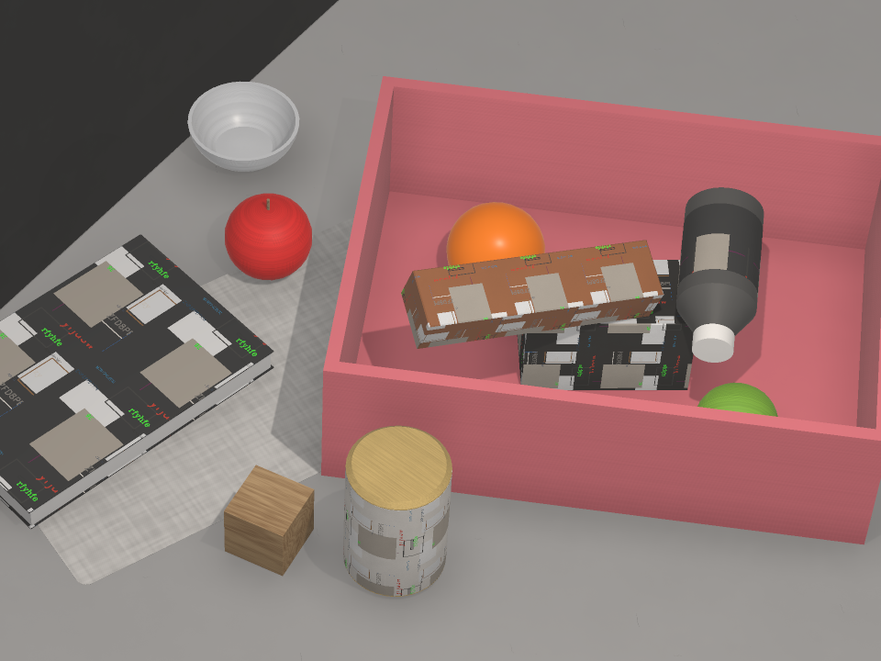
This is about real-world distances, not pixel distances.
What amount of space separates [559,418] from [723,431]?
116 mm

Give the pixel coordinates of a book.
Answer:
[111,375]

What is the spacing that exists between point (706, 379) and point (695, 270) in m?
0.129

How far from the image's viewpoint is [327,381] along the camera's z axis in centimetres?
210.4

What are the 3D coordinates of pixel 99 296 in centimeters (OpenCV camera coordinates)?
(-26.0, -2.6, 226.4)

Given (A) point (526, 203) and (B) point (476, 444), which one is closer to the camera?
(B) point (476, 444)

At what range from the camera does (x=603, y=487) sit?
2.154m

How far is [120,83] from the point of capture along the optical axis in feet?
9.341

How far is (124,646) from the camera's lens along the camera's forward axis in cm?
208.0

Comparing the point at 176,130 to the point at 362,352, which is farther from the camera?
the point at 176,130

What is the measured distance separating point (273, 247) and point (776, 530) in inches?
17.23

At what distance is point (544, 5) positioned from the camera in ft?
8.284

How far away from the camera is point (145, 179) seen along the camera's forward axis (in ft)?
7.787

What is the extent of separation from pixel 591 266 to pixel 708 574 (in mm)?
237

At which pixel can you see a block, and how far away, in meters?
[269, 520], 2.098 meters

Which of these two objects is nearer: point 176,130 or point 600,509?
point 600,509

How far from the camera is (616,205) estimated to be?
92.55 inches

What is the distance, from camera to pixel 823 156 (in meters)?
2.281

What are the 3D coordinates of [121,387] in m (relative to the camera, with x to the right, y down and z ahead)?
(-0.237, 0.043, 2.206)
